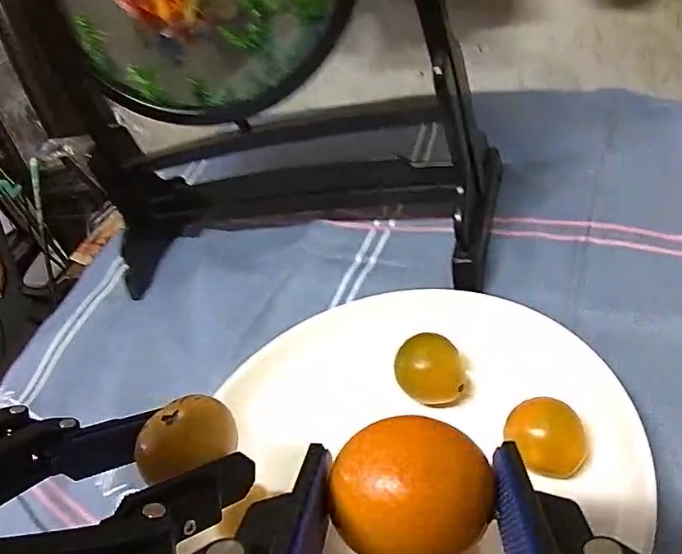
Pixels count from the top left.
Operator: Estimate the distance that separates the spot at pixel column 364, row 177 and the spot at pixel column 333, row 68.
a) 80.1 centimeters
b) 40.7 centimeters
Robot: a)
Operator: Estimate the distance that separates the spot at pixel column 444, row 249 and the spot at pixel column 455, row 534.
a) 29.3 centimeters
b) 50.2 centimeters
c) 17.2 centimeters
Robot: a)
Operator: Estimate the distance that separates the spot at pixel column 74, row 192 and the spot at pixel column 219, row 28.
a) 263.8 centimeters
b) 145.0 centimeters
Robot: b)
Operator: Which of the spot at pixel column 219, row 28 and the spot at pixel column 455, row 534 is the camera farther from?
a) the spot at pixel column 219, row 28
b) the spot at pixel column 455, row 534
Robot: a)
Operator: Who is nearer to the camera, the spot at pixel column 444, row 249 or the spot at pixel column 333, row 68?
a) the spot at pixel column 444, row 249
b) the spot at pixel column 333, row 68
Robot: a)
